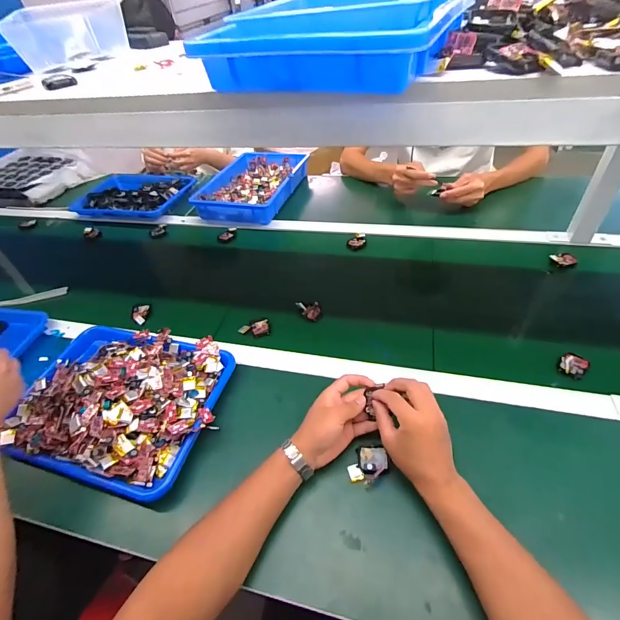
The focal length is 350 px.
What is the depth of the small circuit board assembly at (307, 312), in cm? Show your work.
Opposite edges: (296, 306), (320, 306)
True size ~ 4.7 cm
Size in the image = 320 - 296 = 24 px
Depth = focal length * true size / size in the image = 350 * 4.7 / 24 = 68.5 cm
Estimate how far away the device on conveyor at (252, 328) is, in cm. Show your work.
Opposite edges: (238, 333), (270, 325)
True size ~ 6.4 cm
Size in the image = sqrt((270 - 238)**2 + (333 - 325)**2) = 33 px
Depth = focal length * true size / size in the image = 350 * 6.4 / 33 = 67.9 cm
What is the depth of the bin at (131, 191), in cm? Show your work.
Opposite edges: (70, 209), (194, 179)
True size ~ 39.6 cm
Size in the image = sqrt((194 - 70)**2 + (209 - 179)**2) = 128 px
Depth = focal length * true size / size in the image = 350 * 39.6 / 128 = 108.3 cm
